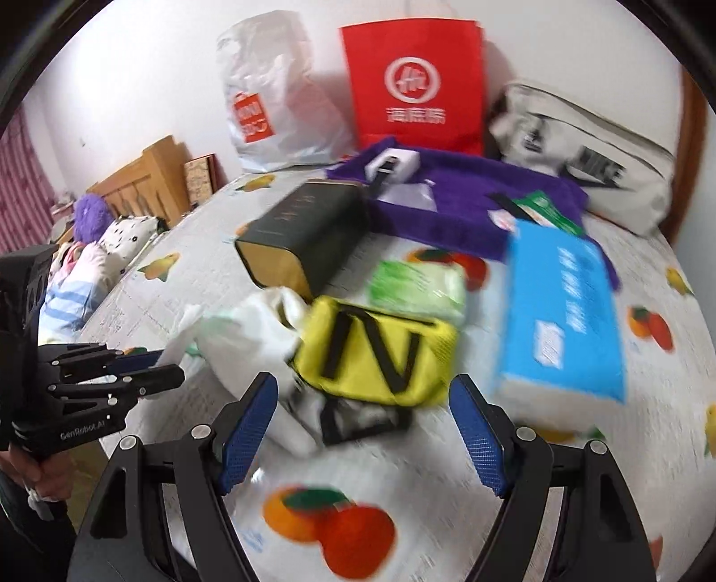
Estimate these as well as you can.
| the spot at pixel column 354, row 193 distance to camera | 25.1 centimetres |
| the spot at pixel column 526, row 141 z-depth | 31.3 centimetres |
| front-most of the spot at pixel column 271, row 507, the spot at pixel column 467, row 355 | the spot at pixel column 271, row 507 |
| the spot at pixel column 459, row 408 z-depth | 9.7 centimetres |
